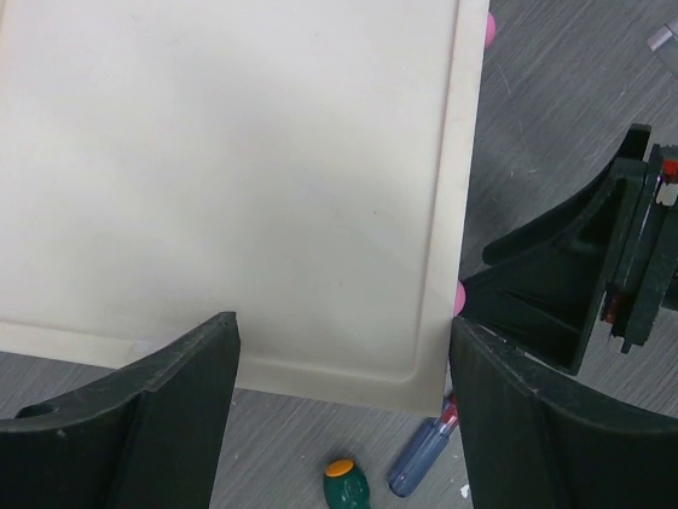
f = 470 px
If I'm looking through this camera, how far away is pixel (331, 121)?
That's 15.0 centimeters.
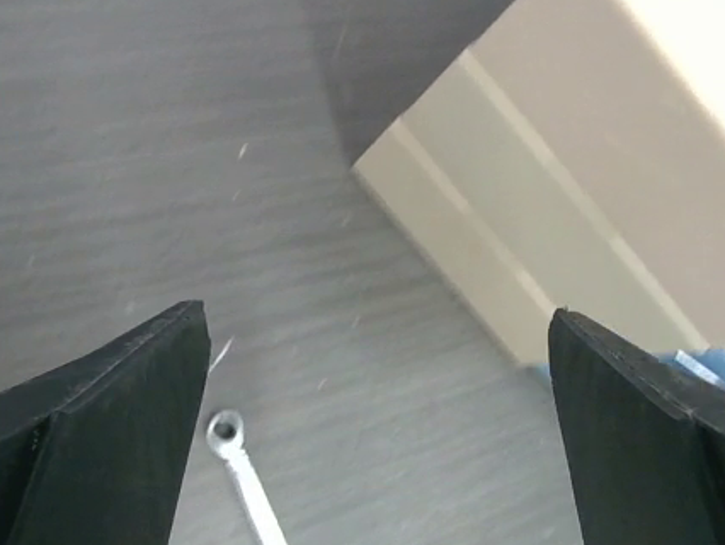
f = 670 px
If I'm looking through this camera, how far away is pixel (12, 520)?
That's 7.4 centimeters.
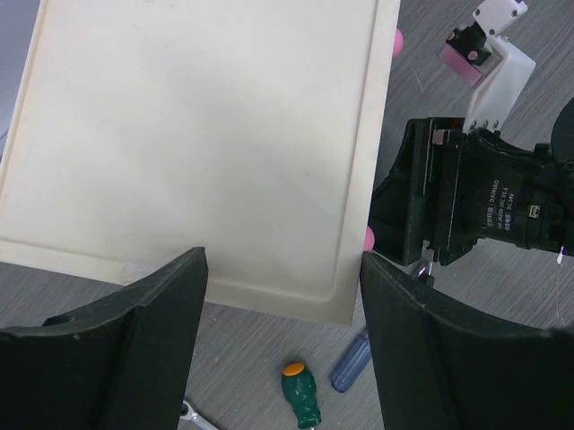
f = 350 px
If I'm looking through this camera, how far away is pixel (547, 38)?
That's 38.7 centimeters.
